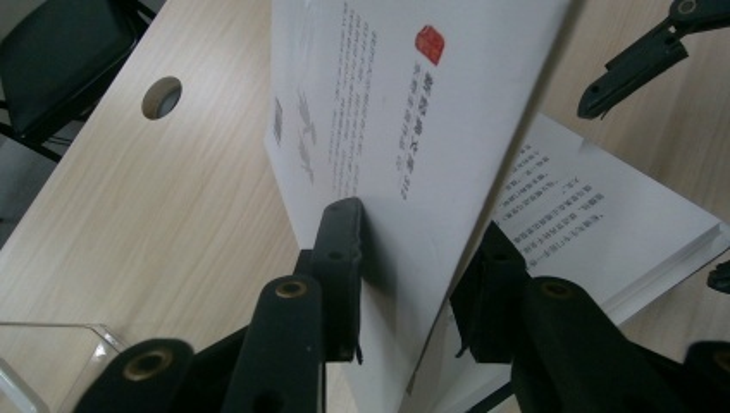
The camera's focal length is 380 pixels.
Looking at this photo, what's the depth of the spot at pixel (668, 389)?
5 centimetres
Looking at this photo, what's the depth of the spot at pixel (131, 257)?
32 centimetres
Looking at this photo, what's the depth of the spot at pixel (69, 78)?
87 centimetres
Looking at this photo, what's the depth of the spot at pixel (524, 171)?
18 centimetres
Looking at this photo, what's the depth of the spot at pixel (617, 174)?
16 centimetres
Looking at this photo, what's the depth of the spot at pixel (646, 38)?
14 centimetres
